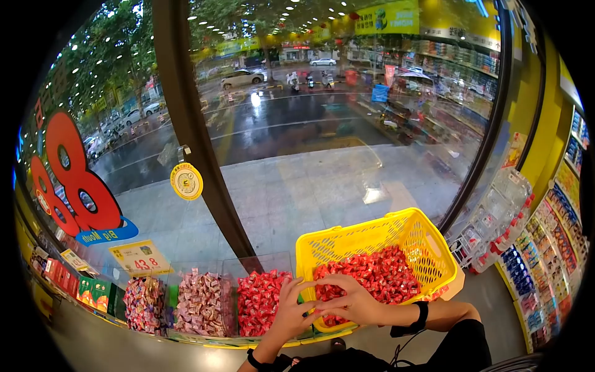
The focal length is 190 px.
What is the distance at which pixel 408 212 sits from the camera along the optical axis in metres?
0.605

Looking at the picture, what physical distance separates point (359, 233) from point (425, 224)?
25.2cm

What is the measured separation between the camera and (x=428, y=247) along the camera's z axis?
22.08 inches

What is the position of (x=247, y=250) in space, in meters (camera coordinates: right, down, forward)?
(-0.236, 0.236, 0.731)

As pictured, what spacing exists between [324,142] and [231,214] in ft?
2.239

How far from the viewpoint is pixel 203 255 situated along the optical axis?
1.888 metres

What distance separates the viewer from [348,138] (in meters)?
1.104

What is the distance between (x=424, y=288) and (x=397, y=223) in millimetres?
287

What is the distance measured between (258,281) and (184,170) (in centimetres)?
51.6

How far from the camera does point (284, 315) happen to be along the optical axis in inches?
13.17

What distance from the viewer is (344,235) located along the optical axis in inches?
24.00

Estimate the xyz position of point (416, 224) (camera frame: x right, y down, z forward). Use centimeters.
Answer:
(42.2, 12.0, 61.9)

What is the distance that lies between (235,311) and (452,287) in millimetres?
1013

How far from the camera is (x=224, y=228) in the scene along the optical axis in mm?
611

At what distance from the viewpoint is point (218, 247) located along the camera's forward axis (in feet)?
6.455

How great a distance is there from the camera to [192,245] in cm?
195.4

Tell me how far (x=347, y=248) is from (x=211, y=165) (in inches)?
20.74

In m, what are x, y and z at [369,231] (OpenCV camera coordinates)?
(0.227, 0.135, 0.627)
